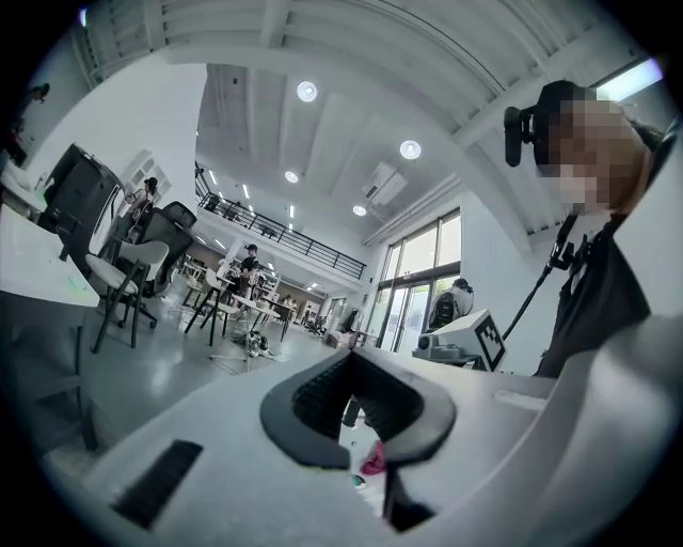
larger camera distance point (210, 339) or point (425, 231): point (425, 231)
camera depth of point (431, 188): 3.87 meters
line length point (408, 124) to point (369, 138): 3.76 meters
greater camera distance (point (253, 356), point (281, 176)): point (281, 176)
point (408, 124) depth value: 1.02 meters
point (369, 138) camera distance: 3.82 meters
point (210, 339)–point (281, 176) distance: 6.44 meters
